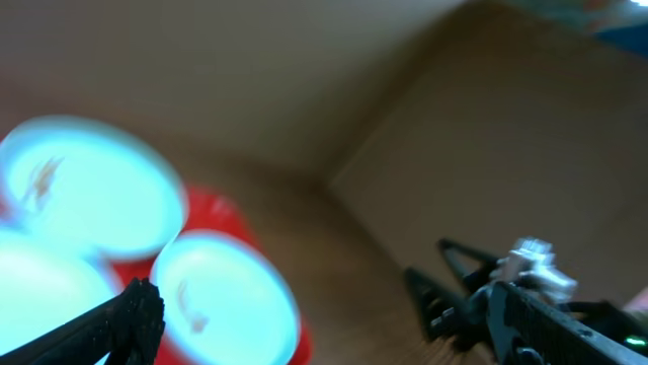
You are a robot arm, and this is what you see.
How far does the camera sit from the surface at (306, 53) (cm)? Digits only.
73.4
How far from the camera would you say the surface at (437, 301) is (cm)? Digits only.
35.3
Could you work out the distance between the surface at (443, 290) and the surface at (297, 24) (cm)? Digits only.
57.7
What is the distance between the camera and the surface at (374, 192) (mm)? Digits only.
1078
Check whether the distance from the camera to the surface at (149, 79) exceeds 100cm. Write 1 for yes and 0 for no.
0
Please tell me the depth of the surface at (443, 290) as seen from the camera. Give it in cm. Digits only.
34.7
